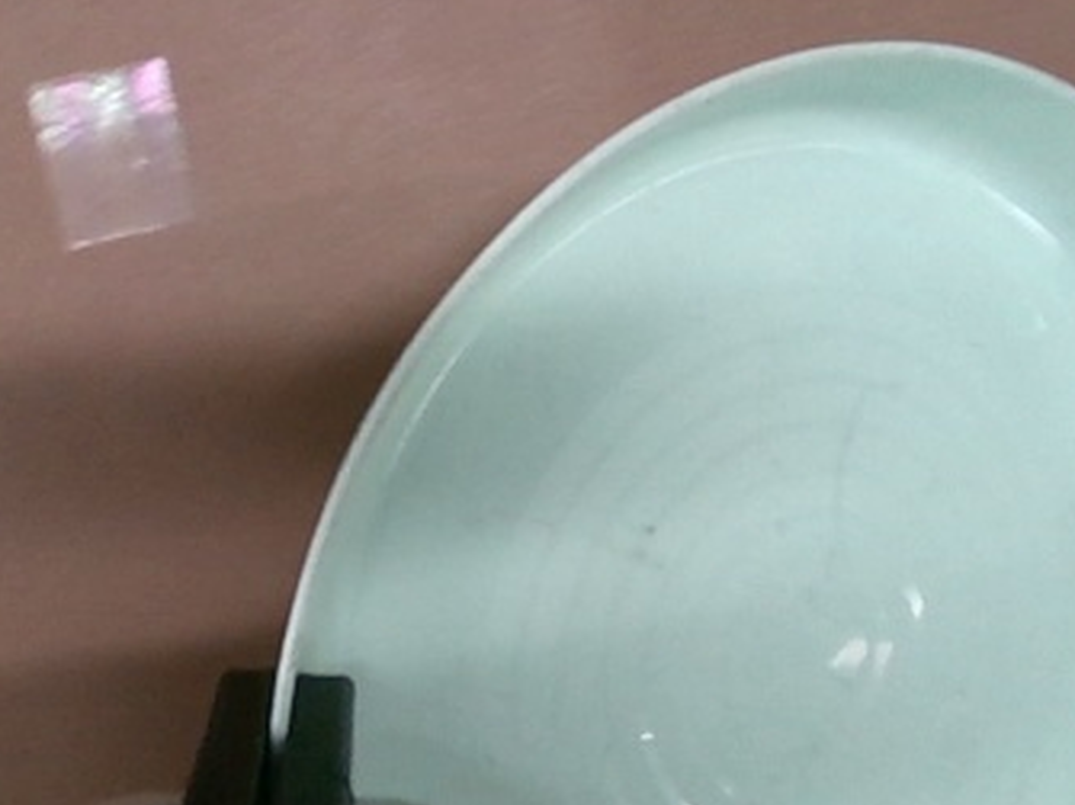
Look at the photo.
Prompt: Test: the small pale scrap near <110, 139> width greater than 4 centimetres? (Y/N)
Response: N

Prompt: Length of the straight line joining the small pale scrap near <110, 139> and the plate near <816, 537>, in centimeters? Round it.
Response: About 13 centimetres

